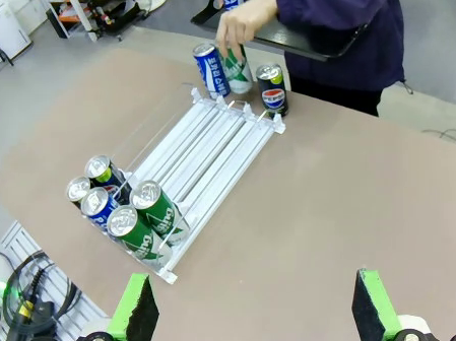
Measure the width of the green can @ (154, 205) from the image. Tell me briefly.
Probably around 53 mm.
Which sits further from the lens, the black tray @ (319, 43) or the green can @ (154, 205)? Tell me briefly.
I think the black tray.
